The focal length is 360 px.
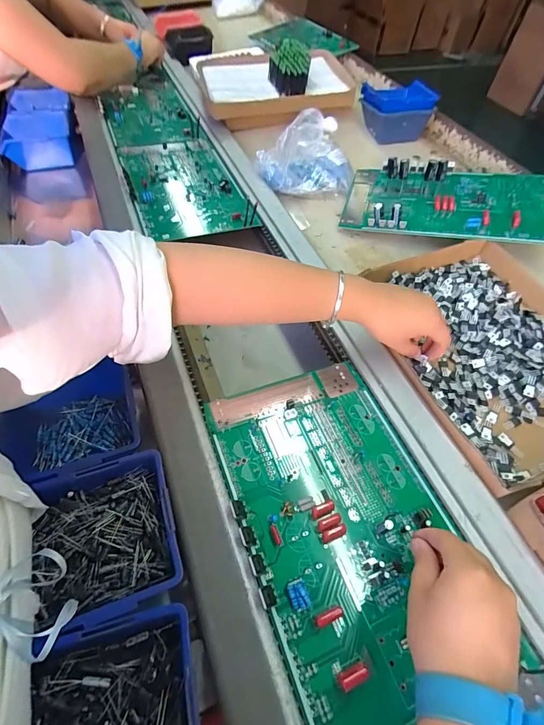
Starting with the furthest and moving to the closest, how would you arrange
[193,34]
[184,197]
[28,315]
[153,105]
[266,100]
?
1. [193,34]
2. [153,105]
3. [266,100]
4. [184,197]
5. [28,315]

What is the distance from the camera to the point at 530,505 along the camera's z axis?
1.052 ft

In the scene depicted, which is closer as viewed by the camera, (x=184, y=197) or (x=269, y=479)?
(x=269, y=479)

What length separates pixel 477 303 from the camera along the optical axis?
0.476 metres

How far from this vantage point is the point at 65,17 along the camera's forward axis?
101.9cm

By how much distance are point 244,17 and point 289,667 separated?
197.3 centimetres

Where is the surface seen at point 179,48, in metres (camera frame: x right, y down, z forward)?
(-0.285, -0.968, 1.119)

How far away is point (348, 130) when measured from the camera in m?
0.835

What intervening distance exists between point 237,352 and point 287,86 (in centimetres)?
63.6

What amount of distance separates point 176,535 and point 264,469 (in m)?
0.099

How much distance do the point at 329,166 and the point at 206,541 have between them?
0.649 metres

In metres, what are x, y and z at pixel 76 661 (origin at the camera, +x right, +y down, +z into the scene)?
(-0.146, 0.223, 0.270)

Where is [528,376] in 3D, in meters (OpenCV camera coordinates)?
(0.301, 0.016, 0.426)

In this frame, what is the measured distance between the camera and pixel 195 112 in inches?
34.14

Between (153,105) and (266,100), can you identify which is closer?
(266,100)

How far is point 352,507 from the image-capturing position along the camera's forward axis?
1.122 ft

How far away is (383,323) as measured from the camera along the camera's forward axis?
377mm

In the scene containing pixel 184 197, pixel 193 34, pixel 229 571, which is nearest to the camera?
pixel 229 571

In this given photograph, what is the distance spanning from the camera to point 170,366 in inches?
15.83

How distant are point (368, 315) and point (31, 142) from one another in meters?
0.782

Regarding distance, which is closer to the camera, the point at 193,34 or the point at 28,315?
the point at 28,315

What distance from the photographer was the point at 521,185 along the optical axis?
60.1cm

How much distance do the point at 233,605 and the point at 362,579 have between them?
4.32 inches
